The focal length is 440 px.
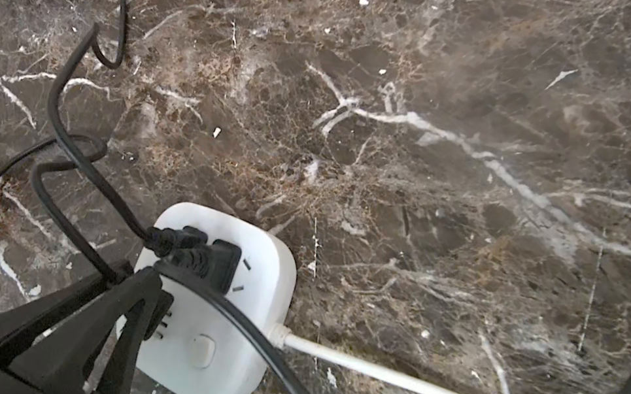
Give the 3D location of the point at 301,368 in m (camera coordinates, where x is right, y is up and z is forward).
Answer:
(-0.009, -0.092, 0.255)

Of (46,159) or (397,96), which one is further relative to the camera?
(46,159)

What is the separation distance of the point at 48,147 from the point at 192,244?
217 mm

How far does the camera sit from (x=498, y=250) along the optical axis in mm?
240

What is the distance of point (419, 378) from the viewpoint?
0.235 meters

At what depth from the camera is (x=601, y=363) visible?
0.700 feet

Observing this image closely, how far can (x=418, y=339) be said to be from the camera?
0.240 meters

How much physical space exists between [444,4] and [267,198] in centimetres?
16.6

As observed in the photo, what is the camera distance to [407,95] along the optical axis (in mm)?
282

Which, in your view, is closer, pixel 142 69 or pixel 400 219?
pixel 400 219

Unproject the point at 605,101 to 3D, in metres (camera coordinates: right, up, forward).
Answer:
(0.155, 0.048, 0.245)

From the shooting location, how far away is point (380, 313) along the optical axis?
25.0cm

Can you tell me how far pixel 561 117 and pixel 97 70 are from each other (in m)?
0.364

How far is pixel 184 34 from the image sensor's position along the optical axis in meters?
0.361

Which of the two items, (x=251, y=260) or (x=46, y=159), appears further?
(x=46, y=159)

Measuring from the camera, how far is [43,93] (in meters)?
0.399

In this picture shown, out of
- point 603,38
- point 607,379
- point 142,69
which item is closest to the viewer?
point 607,379

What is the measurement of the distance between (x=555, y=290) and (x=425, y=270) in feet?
0.206

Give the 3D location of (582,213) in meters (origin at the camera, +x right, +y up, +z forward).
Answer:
(0.136, -0.008, 0.233)

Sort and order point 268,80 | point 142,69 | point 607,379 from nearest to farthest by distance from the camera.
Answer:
point 607,379 → point 268,80 → point 142,69

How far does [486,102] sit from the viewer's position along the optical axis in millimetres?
265

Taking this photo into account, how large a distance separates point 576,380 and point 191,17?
13.83 inches

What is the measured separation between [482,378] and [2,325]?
0.225 m
